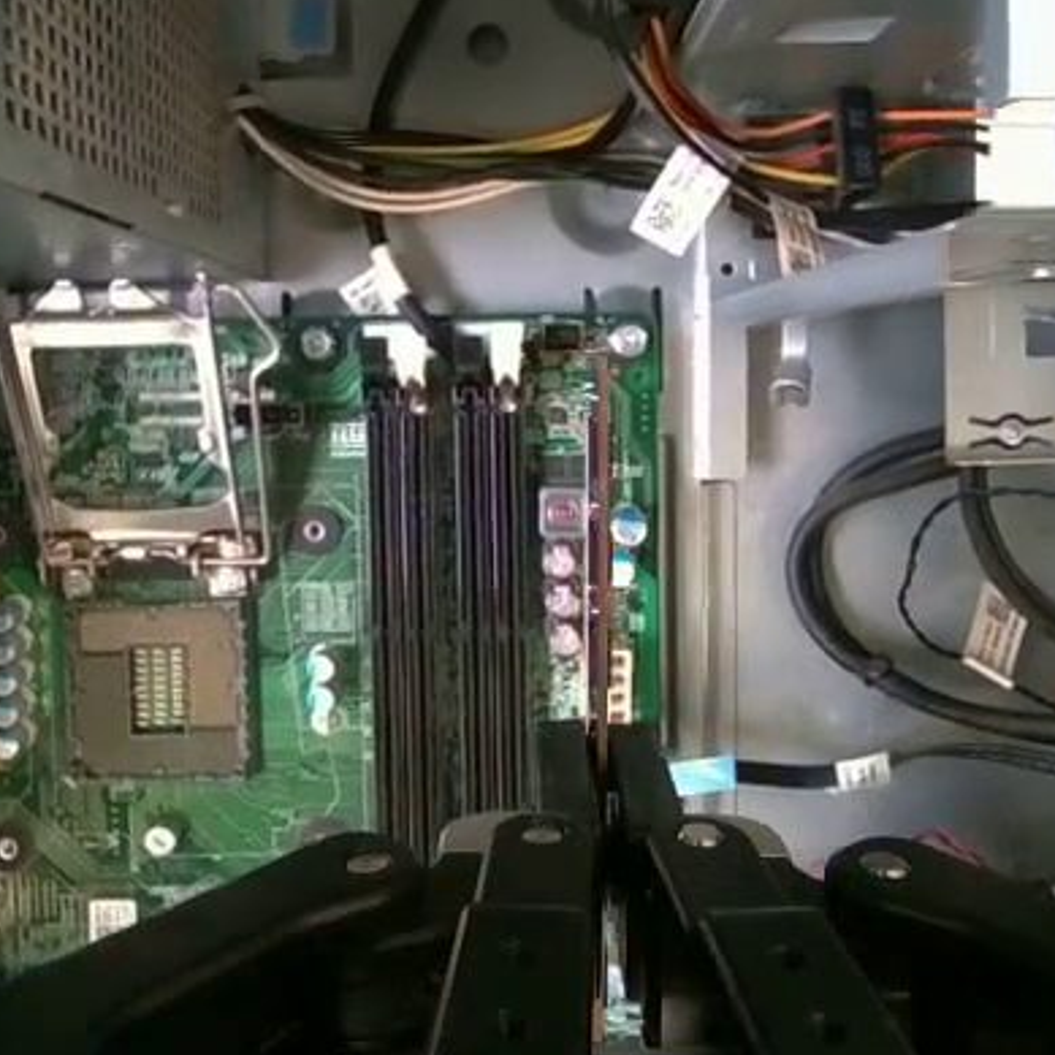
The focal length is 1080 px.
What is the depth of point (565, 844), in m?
0.11
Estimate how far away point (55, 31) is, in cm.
13.7
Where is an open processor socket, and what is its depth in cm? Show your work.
Position in the image: (155, 698)
Edges: (77, 691), (245, 691)
Span in pixels = 245 − 77 = 168 px
Actual span ≈ 3.9 cm
Distance = focal length × actual span / span in pixels = 1080 × 3.9 / 168 = 25.1 cm
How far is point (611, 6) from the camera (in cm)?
19.2
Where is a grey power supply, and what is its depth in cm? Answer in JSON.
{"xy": [63, 6], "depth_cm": 14.0}
